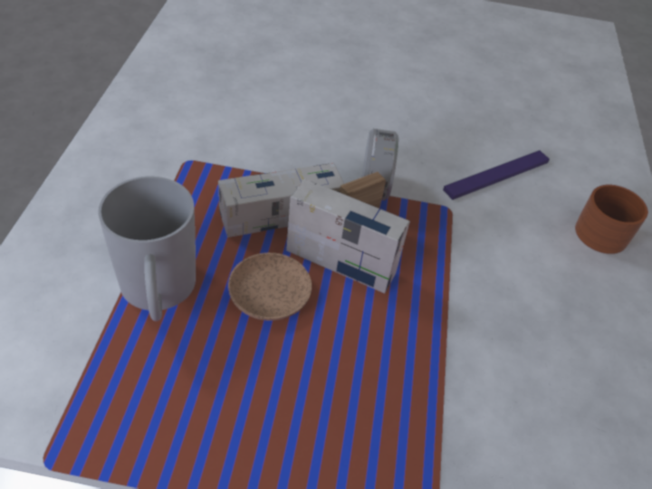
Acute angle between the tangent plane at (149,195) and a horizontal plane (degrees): 88°
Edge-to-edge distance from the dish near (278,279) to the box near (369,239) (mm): 18 millimetres
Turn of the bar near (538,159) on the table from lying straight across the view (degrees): 31°
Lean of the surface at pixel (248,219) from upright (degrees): 0°
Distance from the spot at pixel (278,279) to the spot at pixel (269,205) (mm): 86 millimetres
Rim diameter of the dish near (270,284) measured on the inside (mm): 85 millimetres
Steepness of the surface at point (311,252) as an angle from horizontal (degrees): 90°
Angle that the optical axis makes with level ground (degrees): 48°
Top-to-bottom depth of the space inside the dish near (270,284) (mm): 12 millimetres
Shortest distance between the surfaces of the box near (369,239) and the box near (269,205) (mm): 12 millimetres
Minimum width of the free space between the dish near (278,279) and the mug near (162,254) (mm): 36 millimetres
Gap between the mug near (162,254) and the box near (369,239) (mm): 103 millimetres
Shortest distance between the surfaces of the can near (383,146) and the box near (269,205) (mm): 25 millimetres
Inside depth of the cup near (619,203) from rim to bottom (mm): 50 millimetres
